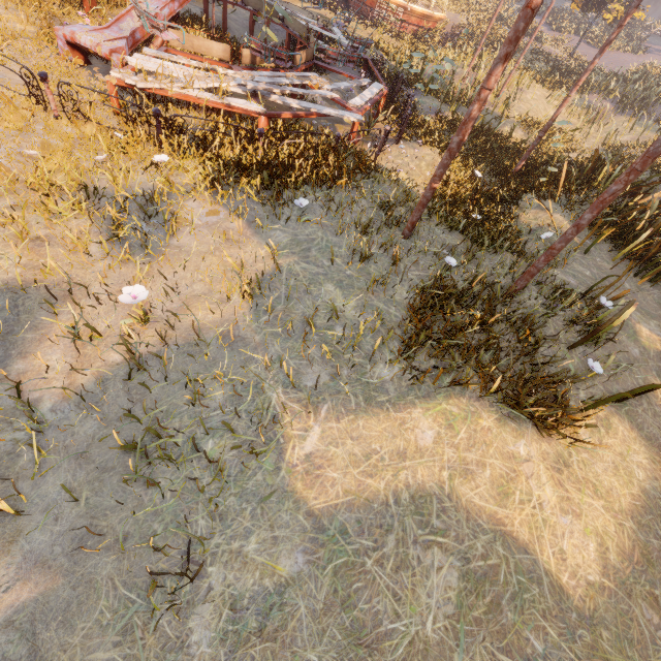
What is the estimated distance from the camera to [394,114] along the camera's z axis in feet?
42.0

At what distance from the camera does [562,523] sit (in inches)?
146

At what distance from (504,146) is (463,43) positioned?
1900 cm

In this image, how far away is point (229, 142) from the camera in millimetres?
7434

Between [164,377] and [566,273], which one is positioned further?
[566,273]

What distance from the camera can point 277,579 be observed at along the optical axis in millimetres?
2879

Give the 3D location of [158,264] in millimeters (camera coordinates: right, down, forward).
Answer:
(-2557, -975, 4914)

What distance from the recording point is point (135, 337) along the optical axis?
4230 millimetres

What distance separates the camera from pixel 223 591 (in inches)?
109

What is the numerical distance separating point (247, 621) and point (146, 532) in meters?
1.15

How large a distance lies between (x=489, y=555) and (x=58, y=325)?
17.8ft

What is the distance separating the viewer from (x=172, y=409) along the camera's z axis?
145 inches

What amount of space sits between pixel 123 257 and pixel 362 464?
4366 millimetres

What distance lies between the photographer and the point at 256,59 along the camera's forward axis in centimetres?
912

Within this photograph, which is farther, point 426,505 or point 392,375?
point 392,375

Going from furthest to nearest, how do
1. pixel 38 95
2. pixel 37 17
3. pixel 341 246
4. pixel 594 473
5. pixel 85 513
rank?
pixel 37 17
pixel 38 95
pixel 341 246
pixel 594 473
pixel 85 513

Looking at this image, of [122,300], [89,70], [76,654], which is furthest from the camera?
[89,70]

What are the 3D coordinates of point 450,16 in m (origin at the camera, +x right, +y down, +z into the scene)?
(10.31, -26.96, 28.33)

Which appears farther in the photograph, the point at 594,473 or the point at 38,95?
the point at 38,95

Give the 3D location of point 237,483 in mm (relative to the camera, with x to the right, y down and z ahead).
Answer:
(-933, 1531, 3299)

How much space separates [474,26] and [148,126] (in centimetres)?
3255

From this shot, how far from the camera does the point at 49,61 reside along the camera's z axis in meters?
7.73

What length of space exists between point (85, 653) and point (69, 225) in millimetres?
5076
